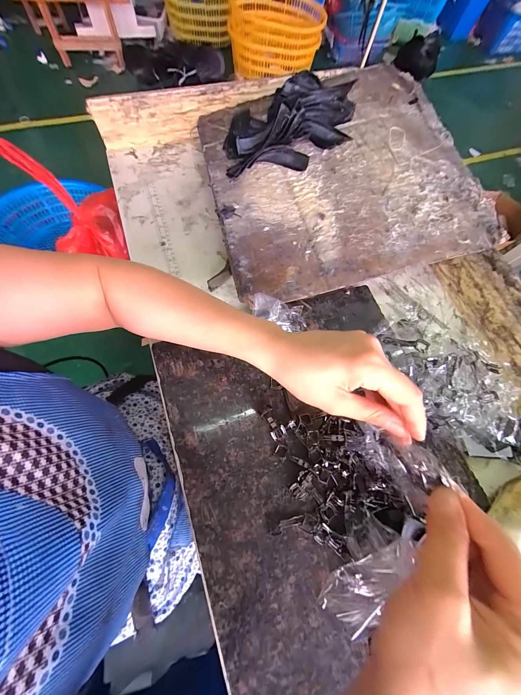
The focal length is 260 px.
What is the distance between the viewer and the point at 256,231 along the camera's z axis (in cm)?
41.2

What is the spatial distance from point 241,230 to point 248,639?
0.511m

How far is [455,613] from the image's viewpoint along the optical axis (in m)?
0.134

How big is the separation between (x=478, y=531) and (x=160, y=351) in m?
0.358

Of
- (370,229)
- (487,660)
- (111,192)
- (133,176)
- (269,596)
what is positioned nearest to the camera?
(487,660)

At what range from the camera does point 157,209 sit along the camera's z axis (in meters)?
0.486

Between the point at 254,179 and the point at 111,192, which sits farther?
the point at 111,192

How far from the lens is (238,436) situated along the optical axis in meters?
0.333

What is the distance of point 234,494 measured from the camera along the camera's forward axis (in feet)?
1.021

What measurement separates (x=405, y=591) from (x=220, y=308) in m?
0.240

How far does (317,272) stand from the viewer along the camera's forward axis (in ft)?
1.272

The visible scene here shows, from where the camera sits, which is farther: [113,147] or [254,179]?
[113,147]

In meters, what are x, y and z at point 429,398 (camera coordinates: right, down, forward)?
(0.201, 0.061, 0.309)

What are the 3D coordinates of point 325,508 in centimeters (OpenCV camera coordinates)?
(7.6, 18.9, 30.5)

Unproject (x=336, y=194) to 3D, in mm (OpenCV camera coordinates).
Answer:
(125, -250, 425)

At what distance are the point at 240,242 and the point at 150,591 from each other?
1.677 ft

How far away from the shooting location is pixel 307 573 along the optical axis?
291mm

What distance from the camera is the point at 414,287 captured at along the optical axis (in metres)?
0.474

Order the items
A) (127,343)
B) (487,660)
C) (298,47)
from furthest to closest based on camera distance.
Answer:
(298,47)
(127,343)
(487,660)

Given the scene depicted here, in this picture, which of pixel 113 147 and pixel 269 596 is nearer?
pixel 269 596

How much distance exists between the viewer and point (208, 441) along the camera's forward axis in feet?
1.078

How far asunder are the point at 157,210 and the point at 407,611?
1.950 feet
